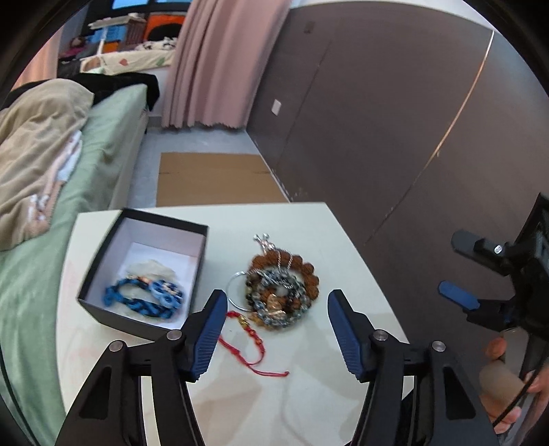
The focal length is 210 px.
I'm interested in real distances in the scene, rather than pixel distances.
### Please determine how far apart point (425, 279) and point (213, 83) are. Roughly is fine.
1.62 metres

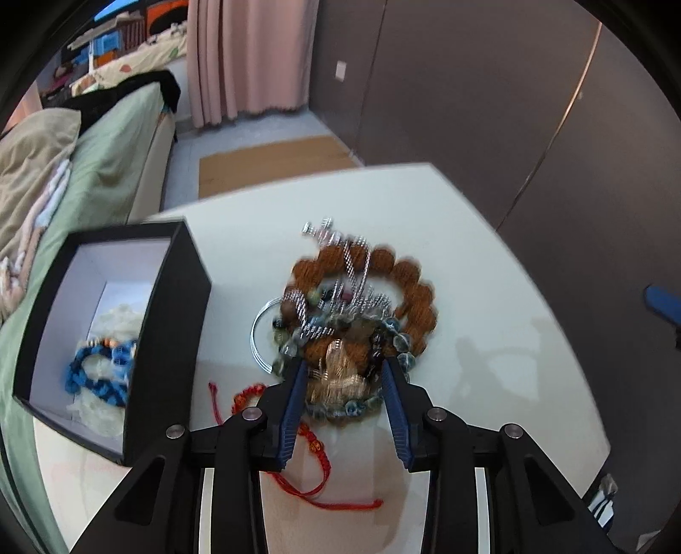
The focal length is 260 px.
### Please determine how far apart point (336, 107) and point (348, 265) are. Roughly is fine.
1.27 metres

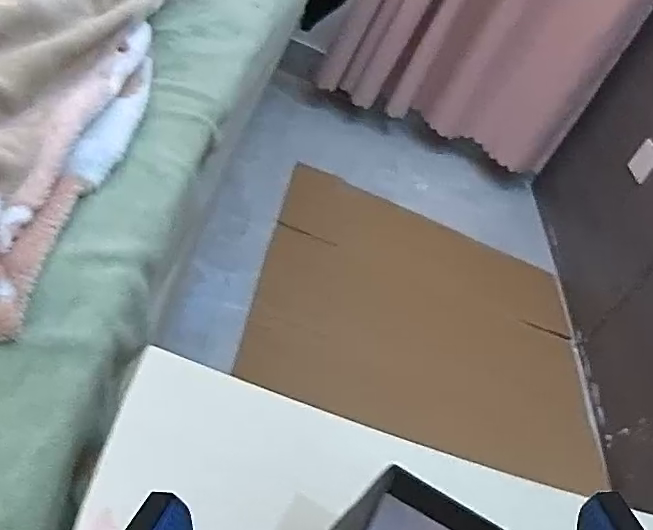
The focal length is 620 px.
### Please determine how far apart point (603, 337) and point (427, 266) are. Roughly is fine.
0.40 metres

